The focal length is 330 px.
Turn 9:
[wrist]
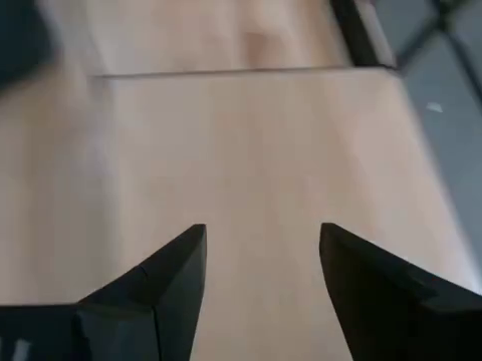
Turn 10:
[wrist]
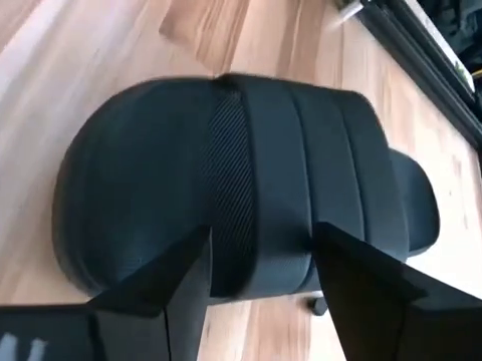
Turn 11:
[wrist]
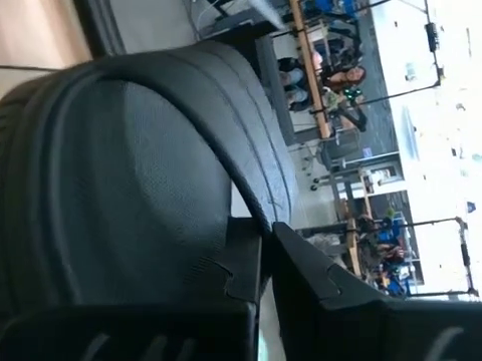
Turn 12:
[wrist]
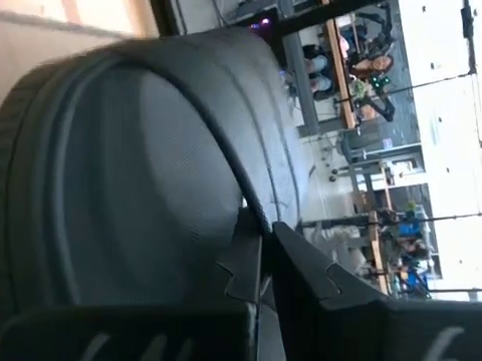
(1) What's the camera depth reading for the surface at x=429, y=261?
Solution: Estimated at 3.723 metres.
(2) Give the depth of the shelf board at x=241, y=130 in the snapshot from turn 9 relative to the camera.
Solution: The depth is 0.195 metres.
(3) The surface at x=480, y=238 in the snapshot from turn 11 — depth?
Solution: 3.667 metres.
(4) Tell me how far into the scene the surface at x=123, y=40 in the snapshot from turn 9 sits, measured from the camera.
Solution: Maybe 0.260 metres.
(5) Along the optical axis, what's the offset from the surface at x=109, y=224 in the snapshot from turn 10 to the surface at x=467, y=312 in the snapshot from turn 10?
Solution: Depth difference is -0.049 metres.
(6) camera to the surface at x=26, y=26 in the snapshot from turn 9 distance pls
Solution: Maybe 0.213 metres.
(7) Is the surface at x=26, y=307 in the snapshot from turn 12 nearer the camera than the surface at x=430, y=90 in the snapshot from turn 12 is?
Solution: Yes.
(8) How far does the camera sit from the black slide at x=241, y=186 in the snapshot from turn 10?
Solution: I'd estimate 0.104 metres.
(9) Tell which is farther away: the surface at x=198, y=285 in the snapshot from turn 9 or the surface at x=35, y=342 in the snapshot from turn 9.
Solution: It would be the surface at x=198, y=285 in the snapshot from turn 9.
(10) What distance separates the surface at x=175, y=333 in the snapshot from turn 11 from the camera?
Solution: The camera is 0.035 metres from the surface at x=175, y=333 in the snapshot from turn 11.
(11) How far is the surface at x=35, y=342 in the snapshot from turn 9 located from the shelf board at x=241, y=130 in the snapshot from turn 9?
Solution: That's roughly 0.168 metres.
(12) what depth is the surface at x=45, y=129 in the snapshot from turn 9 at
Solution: It's roughly 0.222 metres from the lens.
